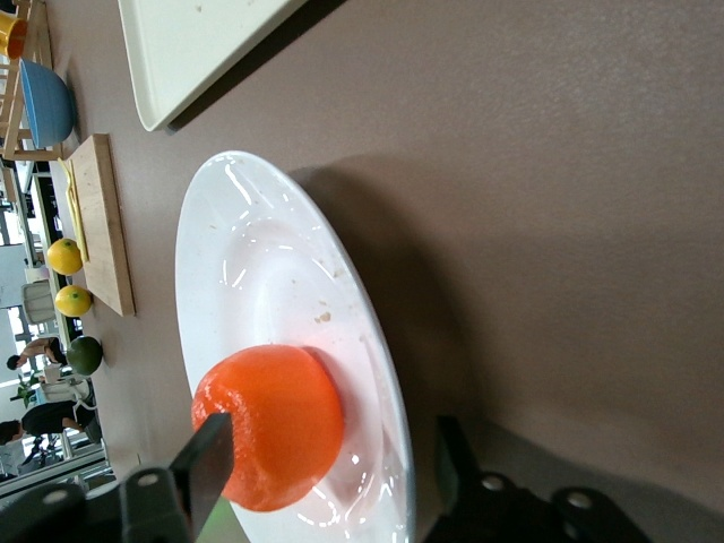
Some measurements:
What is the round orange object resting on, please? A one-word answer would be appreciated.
Plate
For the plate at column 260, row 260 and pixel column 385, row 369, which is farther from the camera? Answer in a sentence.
The plate at column 260, row 260 is farther.
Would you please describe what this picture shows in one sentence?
A sideways view from a gripper shows a shiny orange object on a white plate on a brownish table, with a tray, a wooden board, a blue bowl, yellow fruit and people in the background.
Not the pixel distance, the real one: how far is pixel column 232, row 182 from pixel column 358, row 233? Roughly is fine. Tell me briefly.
Straight line: 7 cm.
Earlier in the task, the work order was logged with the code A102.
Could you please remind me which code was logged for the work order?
The work order was logged with the code A102.
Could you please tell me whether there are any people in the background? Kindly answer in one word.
Yes
